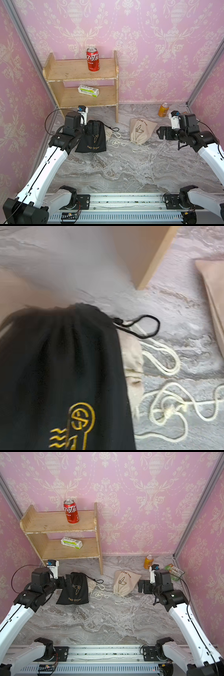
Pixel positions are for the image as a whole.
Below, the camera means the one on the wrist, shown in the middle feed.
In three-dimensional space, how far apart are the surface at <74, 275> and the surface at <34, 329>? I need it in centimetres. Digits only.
21.3
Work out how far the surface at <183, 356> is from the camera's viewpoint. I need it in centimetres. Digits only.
41.1
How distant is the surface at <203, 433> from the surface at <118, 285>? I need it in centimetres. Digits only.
23.3
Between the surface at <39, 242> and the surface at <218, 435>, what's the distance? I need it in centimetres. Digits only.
37.8
